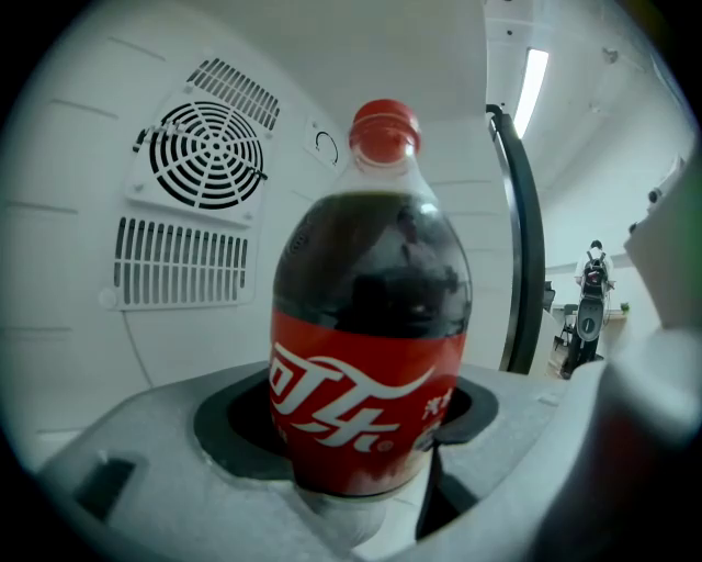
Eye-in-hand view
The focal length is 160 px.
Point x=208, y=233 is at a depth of 91 mm.
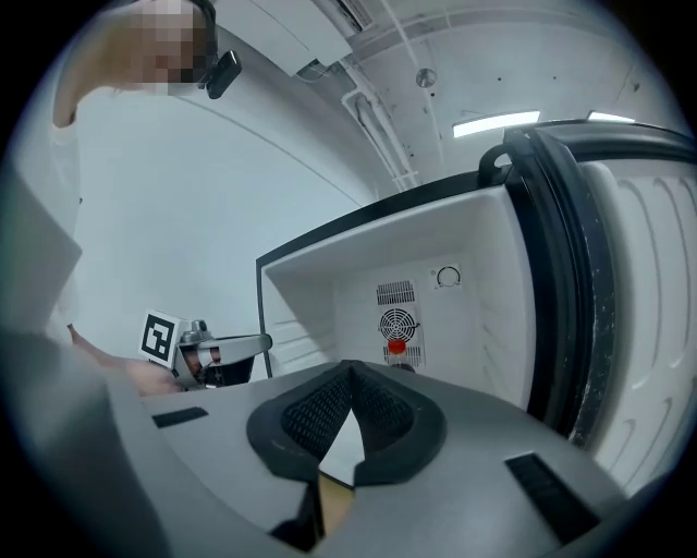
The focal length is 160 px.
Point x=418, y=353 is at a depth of 337 mm.
